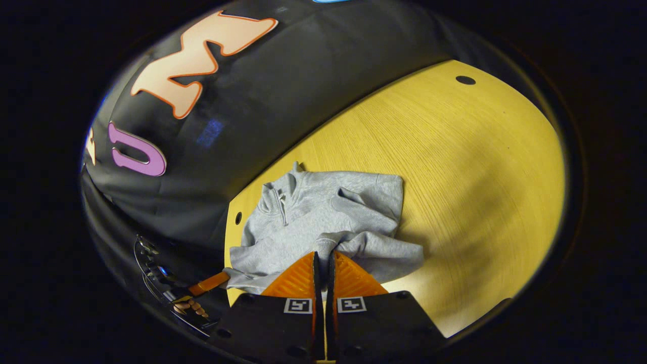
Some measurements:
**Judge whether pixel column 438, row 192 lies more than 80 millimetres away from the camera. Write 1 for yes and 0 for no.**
1

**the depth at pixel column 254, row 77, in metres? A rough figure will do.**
Pixel column 254, row 77 lies at roughly 0.26 metres from the camera.

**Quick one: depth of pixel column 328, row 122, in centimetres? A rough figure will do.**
The camera sees pixel column 328, row 122 at a depth of 44 centimetres.

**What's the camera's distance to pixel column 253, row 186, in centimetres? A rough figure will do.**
From the viewpoint of this photo, pixel column 253, row 186 is 55 centimetres away.

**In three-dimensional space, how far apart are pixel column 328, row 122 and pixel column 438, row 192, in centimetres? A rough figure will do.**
The 3D distance between pixel column 328, row 122 and pixel column 438, row 192 comes to 36 centimetres.

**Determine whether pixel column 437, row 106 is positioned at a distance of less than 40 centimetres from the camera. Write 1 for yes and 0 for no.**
1

